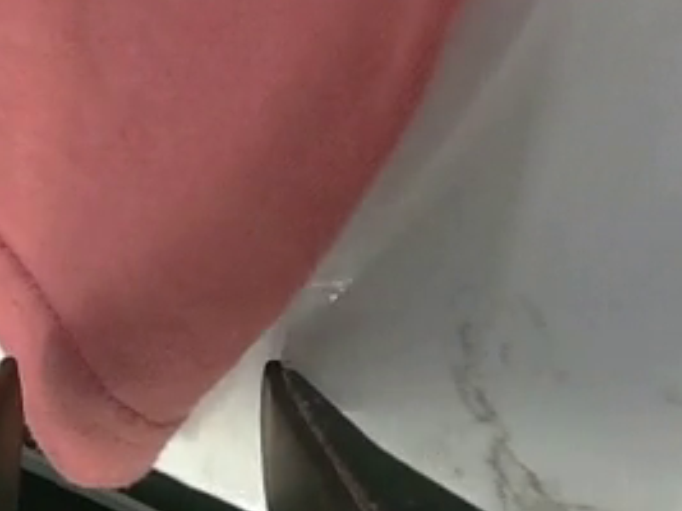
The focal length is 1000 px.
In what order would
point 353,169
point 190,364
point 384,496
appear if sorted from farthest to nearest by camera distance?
1. point 190,364
2. point 353,169
3. point 384,496

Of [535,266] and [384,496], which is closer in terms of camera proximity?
[384,496]

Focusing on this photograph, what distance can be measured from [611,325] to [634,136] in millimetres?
24

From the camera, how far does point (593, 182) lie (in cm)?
11.7

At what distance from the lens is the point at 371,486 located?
9.9cm

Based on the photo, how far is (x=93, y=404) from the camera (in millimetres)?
151

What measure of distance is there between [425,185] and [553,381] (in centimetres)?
3.0

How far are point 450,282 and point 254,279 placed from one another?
25mm

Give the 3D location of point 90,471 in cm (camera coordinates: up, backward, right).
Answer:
(-3.5, -15.7, -4.0)

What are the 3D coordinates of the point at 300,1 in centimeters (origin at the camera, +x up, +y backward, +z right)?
(2.7, -10.8, -0.5)

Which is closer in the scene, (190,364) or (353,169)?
(353,169)

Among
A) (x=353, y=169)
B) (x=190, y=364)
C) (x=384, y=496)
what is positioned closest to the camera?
(x=384, y=496)

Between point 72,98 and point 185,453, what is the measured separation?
0.231 feet

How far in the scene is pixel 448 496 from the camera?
0.323 feet

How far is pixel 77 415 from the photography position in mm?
152

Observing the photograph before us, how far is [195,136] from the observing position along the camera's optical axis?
0.122m

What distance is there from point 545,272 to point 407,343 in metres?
0.023

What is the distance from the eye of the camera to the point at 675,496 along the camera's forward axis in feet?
0.438

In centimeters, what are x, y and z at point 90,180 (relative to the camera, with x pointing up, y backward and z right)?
(1.0, -13.3, -3.4)

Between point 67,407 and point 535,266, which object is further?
point 67,407

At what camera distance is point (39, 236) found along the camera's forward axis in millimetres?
143

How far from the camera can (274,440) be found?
0.129 meters

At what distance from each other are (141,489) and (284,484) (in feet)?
0.243
